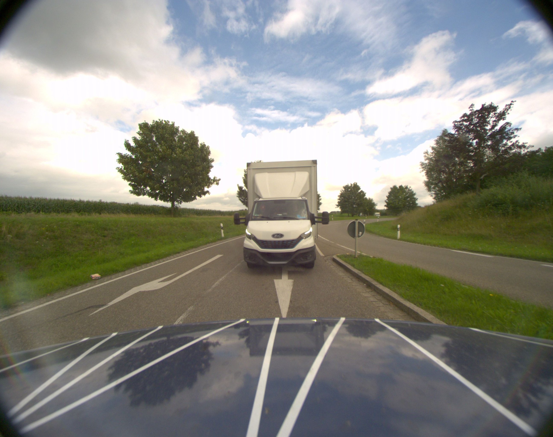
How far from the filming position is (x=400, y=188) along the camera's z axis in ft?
220

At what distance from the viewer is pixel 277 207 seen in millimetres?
6756

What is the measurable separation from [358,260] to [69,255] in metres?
10.3

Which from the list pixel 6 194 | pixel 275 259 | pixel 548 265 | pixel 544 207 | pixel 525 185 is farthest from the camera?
pixel 6 194

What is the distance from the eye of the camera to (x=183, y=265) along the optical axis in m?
6.79

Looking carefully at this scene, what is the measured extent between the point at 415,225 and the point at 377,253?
14.0 meters

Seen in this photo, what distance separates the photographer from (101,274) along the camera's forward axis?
5511 mm

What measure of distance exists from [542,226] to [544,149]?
61.7ft

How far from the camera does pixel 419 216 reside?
21.4 metres

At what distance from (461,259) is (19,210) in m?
34.0

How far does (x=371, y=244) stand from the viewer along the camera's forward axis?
1172 centimetres

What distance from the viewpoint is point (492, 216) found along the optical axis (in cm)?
1368

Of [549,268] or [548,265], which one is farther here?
[548,265]

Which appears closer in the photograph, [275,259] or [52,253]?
[275,259]

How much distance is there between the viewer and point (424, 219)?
1900cm

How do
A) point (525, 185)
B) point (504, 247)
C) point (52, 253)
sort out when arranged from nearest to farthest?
point (52, 253)
point (504, 247)
point (525, 185)

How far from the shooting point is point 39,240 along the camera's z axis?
6.76m

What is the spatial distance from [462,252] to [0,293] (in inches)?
655

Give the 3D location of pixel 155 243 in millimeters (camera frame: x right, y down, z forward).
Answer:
(-6435, 1213, 10249)

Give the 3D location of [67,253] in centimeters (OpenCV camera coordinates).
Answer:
(-758, 118, 700)

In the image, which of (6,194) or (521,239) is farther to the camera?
(6,194)

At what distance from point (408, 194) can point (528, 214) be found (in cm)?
6262

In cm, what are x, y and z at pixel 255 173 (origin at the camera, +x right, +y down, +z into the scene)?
(-81, -172, 711)
